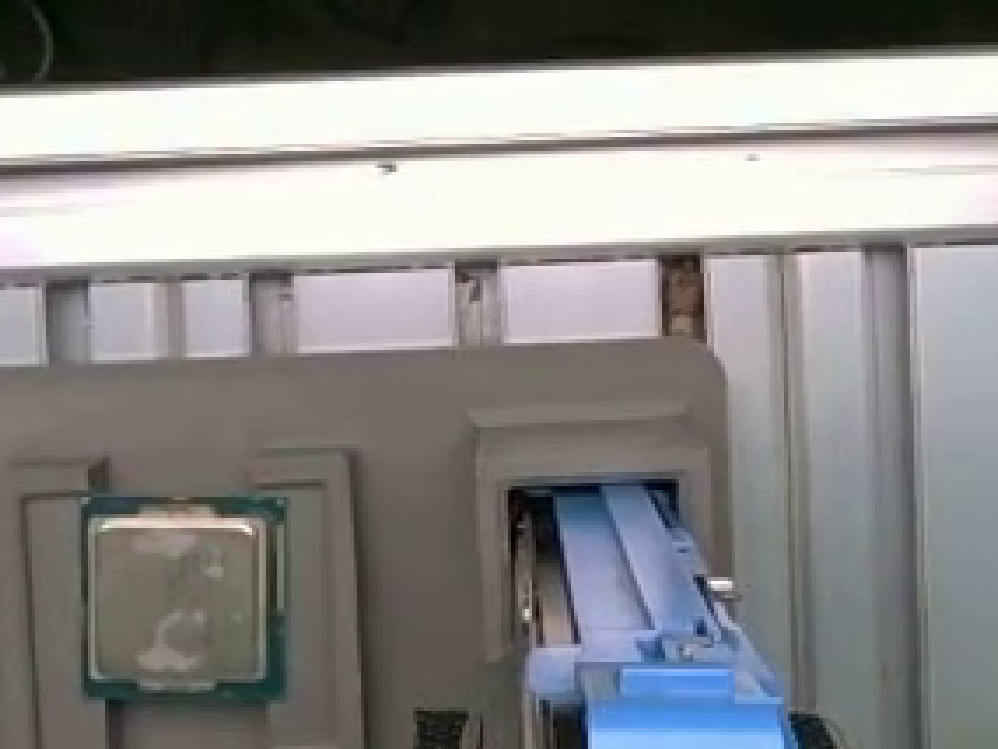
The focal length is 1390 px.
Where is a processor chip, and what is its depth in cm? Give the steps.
Position in the image: (183, 575)
Endpoints: (85, 598), (278, 598)
Size in the image = 278 - 85 = 193 px
Actual size ≈ 3.5 cm
Depth = focal length · actual size / size in the image = 1390 · 3.5 / 193 = 25.2 cm
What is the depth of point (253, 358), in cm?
26.3
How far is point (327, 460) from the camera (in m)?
0.25
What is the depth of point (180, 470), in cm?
25.7
